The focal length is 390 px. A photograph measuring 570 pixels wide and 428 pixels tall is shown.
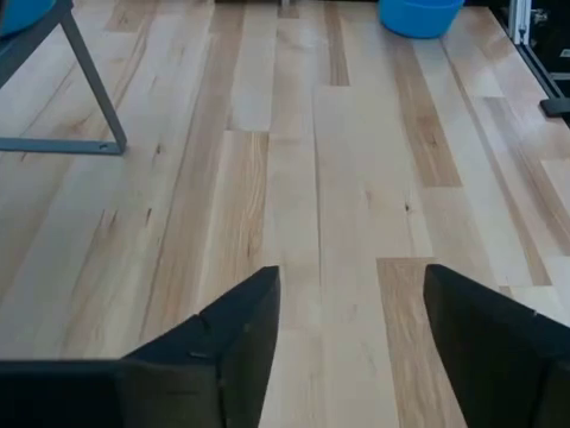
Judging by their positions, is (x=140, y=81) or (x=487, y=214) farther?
(x=140, y=81)

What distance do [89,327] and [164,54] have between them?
33.7 centimetres

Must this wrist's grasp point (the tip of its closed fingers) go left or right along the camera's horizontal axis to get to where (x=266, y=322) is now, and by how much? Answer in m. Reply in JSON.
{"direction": "left", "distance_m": 0.024}

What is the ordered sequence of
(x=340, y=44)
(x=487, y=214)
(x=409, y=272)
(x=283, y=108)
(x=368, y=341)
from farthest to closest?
(x=340, y=44) → (x=283, y=108) → (x=487, y=214) → (x=409, y=272) → (x=368, y=341)

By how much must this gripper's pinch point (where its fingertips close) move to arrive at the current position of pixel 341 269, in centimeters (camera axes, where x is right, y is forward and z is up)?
(2.3, 18.1, -2.2)

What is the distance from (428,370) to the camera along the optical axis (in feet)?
0.80

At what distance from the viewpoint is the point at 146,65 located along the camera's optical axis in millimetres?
458

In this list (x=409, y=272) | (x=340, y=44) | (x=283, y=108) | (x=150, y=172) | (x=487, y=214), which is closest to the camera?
(x=409, y=272)

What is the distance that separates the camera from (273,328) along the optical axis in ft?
0.32

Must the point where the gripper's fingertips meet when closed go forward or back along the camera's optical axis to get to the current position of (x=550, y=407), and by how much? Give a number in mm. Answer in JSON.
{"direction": "back", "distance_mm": 54}

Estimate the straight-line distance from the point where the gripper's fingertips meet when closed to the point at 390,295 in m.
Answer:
0.18

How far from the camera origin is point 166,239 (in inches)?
12.21

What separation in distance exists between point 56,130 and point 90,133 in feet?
0.11

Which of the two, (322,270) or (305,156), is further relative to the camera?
(305,156)

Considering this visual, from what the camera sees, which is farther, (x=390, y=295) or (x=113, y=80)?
(x=113, y=80)

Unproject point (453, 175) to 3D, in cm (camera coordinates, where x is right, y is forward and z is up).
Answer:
(15.6, 34.4, 3.6)

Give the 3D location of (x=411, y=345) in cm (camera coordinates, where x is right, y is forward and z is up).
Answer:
(8.6, 25.2, -8.9)

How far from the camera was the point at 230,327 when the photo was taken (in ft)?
0.23

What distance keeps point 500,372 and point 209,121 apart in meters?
0.37

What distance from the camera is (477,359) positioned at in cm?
7.5

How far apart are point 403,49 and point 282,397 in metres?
0.43

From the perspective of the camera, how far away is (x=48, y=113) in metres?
0.41

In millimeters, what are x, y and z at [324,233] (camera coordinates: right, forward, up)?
(33, 309, -16)

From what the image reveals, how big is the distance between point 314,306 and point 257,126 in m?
0.20

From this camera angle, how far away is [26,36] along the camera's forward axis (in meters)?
0.24

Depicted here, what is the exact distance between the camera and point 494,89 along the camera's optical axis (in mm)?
426

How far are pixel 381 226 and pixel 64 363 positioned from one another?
29.2cm
